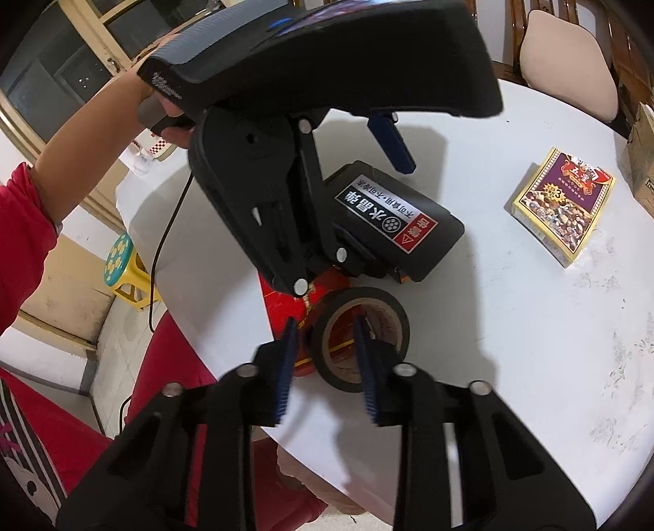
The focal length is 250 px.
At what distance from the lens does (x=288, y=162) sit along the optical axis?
94 millimetres

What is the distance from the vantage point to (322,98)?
2.15 inches

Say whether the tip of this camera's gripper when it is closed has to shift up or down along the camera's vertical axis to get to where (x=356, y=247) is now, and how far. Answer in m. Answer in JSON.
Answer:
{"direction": "up", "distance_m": 0.045}

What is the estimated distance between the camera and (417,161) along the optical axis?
7.56 inches

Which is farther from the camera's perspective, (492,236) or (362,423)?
(492,236)

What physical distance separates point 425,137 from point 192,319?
0.273 m

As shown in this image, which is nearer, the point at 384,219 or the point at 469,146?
the point at 384,219

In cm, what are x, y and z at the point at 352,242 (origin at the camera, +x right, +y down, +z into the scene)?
(1.5, -1.2, 14.9)

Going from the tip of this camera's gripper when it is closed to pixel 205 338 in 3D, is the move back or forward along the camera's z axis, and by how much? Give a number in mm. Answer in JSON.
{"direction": "forward", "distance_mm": 59}

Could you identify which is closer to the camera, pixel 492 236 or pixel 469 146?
pixel 492 236

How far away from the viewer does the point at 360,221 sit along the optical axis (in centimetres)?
15.2

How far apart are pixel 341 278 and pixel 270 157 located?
8.3 centimetres

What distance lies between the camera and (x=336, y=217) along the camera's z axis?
0.524ft

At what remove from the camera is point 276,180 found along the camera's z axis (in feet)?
0.297

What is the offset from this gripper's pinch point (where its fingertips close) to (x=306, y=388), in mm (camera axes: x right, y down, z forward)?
(-14, 42, 14)

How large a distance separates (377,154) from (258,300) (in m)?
0.162

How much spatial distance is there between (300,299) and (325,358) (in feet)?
0.148

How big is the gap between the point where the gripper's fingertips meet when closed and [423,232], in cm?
7.6

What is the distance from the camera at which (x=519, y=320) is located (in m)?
0.115

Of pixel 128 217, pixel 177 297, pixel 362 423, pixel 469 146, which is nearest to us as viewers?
pixel 362 423

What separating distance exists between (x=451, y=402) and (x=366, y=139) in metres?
0.230

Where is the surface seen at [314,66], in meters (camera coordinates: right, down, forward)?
(-0.003, -0.045, 0.045)

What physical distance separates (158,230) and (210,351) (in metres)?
0.213

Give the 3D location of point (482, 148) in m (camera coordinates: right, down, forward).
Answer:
(0.138, -0.102, 0.177)

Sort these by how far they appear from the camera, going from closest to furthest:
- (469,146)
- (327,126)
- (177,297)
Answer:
(469,146), (177,297), (327,126)

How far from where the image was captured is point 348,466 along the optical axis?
0.371 ft

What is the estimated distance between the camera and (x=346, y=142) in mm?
232
